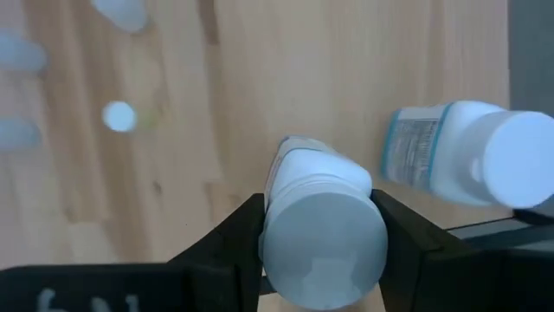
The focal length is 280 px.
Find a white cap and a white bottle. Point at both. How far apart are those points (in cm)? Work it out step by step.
White cap: pixel (506, 146), depth ≈ 11.3 cm
White bottle: pixel (468, 151), depth ≈ 12.3 cm
Difference across the image ≈ 0.9 cm
Depth difference = 12.3 - 11.3 = 1.0 cm
Straight-line distance = √(difference across the image² + depth difference²) = √(0.9² + 1.0²) = 1.3 cm
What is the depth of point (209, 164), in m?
0.321
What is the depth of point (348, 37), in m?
0.179
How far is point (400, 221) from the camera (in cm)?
7.6
